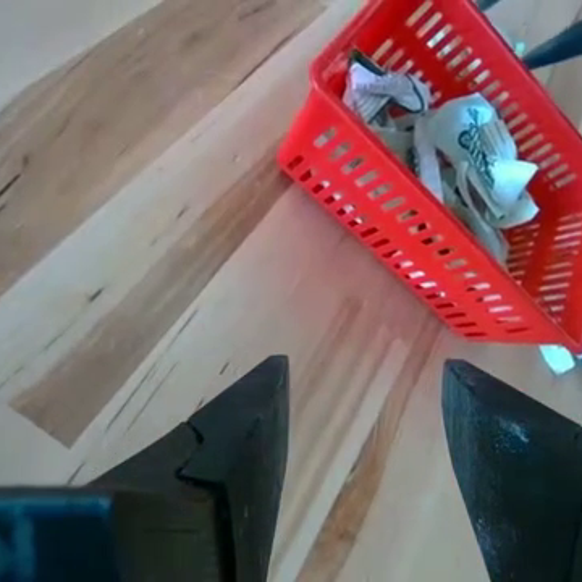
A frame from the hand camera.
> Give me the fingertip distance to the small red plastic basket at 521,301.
112 millimeters
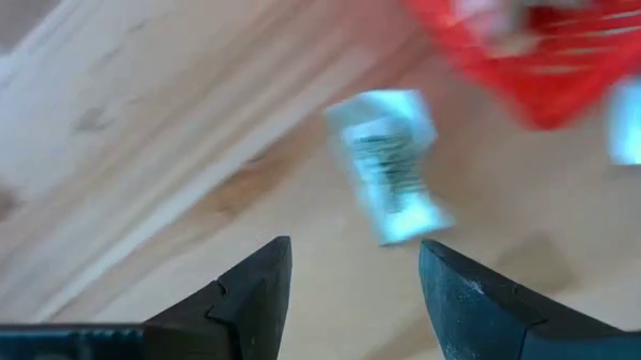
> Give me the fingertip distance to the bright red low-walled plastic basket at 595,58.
78 millimeters
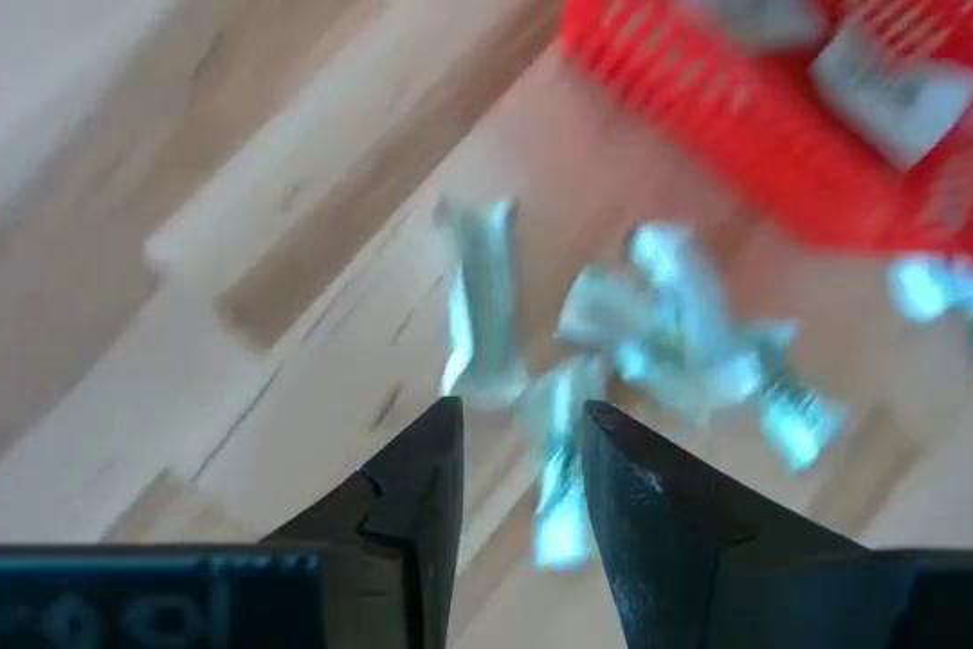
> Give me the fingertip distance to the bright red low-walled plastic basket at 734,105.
124 millimeters
